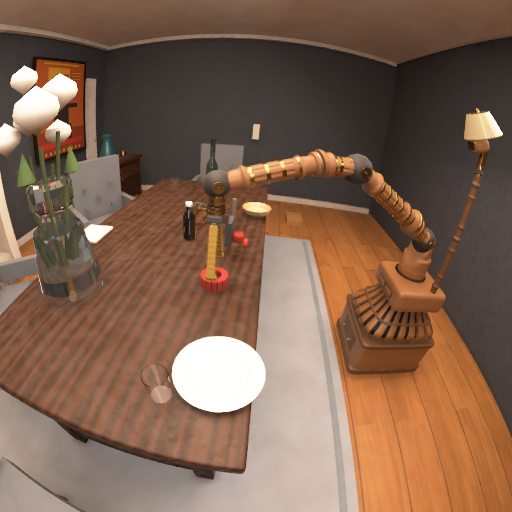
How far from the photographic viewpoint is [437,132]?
237.8 cm

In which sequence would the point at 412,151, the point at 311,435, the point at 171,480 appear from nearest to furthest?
the point at 171,480
the point at 311,435
the point at 412,151

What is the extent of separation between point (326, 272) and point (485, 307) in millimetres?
1648

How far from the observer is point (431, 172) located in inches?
101.59

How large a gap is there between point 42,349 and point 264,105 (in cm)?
424.4

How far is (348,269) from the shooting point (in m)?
2.738

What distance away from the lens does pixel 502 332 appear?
4.421ft

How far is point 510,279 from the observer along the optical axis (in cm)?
135.2

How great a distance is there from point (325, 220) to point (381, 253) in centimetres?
109.3

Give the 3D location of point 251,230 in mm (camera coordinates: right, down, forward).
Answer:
(-26, -148, 1509)

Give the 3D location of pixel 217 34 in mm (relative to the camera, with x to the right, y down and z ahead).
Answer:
(-614, -3535, 3074)

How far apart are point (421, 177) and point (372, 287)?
7.223 feet

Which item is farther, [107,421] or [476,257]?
[476,257]

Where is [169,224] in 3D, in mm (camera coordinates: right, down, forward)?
(-515, -187, 1486)

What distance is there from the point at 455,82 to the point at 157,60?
4424 millimetres

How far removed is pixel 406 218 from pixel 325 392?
1.107 metres

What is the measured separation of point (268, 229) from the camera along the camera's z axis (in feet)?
11.235

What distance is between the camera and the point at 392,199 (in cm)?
101.6

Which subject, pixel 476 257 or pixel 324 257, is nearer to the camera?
pixel 476 257

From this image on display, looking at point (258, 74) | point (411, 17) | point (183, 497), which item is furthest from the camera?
point (258, 74)

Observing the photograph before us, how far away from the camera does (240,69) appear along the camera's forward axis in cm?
344.3

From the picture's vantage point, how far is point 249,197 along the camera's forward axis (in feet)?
6.702

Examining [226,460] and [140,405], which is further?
[140,405]
